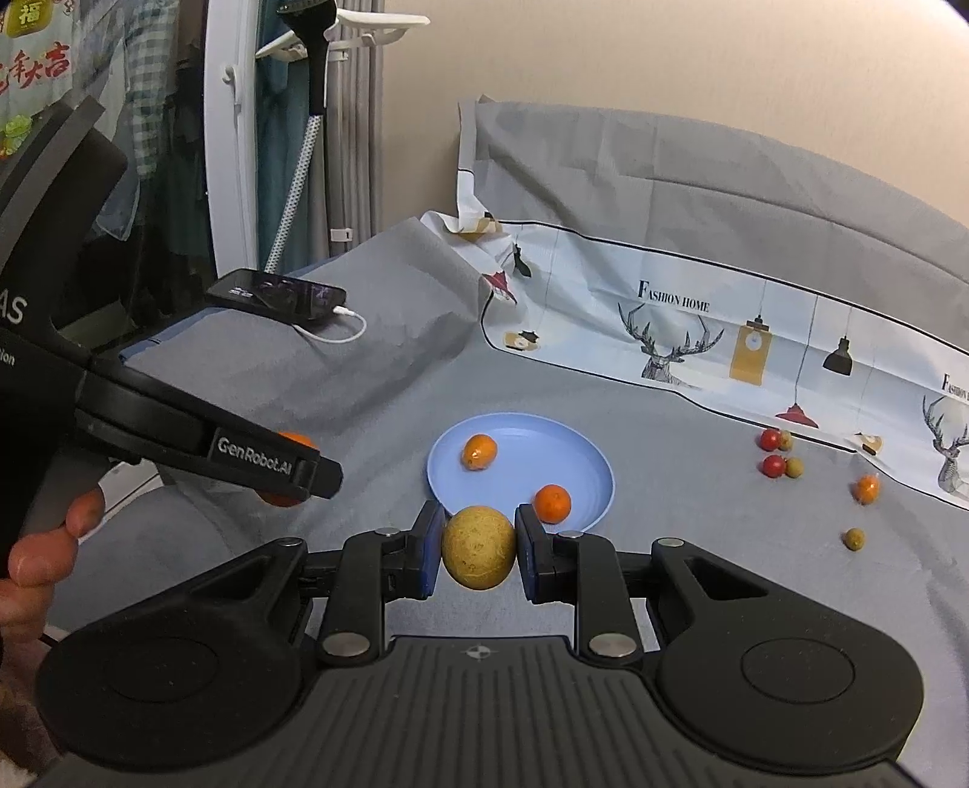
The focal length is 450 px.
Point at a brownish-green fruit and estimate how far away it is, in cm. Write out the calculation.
Pixel: (479, 534)
Edge pixels: (478, 506), (478, 590)
Apparent size = 590 - 506 = 84 px
Real size ~ 2.4 cm
Distance from the camera = focal length * real size / apparent size = 450 * 2.4 / 84 = 12.9 cm
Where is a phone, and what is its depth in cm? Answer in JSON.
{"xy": [294, 302], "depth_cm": 42.9}
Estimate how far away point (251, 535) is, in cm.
35.9
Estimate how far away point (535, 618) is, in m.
0.342
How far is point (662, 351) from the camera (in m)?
0.726
